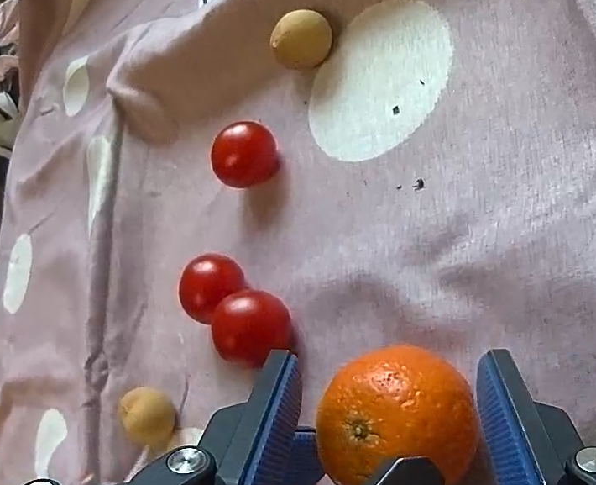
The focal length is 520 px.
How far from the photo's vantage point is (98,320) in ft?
0.792

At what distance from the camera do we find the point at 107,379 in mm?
233

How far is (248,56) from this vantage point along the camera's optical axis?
235mm

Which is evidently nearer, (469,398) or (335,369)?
(469,398)

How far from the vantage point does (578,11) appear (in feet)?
0.387

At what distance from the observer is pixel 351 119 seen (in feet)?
0.632

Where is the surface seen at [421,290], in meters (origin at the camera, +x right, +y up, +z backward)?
(0.037, -0.014, -0.152)

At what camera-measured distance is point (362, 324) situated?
0.165 meters

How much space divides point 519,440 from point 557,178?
0.076 metres

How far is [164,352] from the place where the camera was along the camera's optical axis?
9.41 inches

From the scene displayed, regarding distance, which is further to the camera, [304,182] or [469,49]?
[304,182]

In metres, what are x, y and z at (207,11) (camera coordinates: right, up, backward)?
(-0.047, 0.111, -0.233)

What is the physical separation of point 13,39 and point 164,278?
1.952 ft

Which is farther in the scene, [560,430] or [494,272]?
[494,272]

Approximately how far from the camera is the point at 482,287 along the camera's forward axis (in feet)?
0.448

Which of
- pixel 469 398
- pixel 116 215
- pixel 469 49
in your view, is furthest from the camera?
pixel 116 215

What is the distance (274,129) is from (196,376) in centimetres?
11.3

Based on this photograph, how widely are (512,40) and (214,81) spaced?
5.99 inches

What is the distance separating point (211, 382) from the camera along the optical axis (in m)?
0.212

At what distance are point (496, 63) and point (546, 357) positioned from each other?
9.6 centimetres

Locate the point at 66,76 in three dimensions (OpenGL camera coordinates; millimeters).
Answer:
(-224, 152, -439)

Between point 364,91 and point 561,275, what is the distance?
4.24 inches

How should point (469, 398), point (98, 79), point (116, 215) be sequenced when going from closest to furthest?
point (469, 398)
point (116, 215)
point (98, 79)
